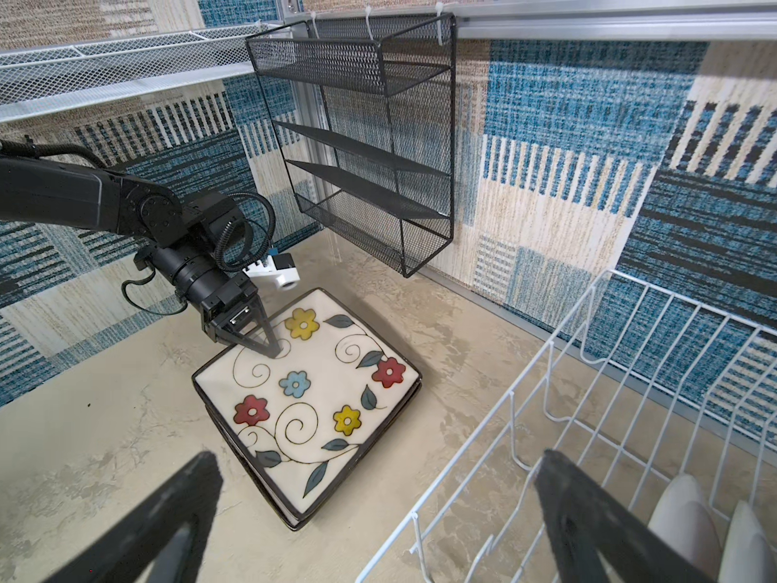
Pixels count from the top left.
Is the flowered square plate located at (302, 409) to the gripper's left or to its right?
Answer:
left
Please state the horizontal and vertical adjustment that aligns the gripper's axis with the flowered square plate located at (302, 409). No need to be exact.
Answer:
10 centimetres left, 24 centimetres down
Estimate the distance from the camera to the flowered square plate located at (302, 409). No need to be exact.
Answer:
43 centimetres
